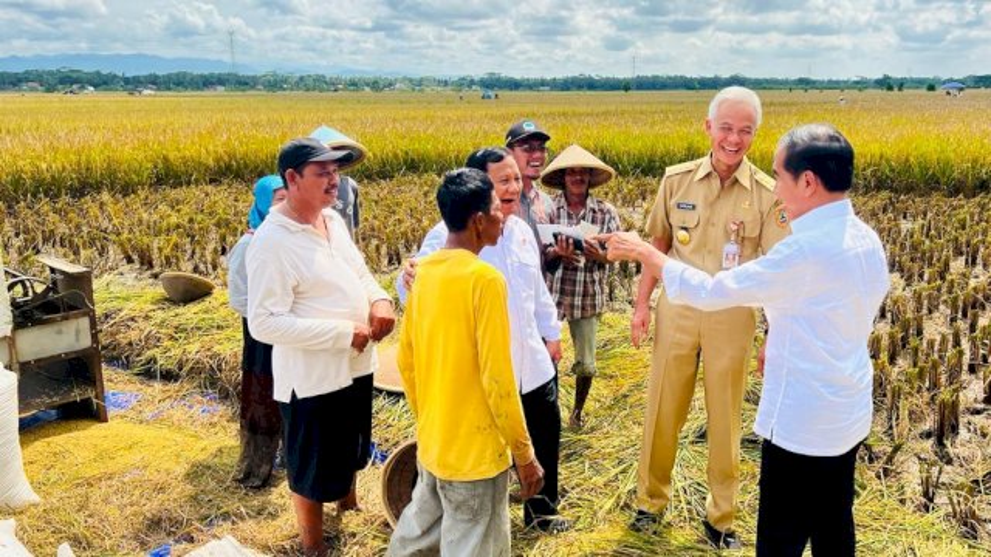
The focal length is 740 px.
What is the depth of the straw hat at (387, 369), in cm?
477.1
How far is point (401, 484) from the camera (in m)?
3.277
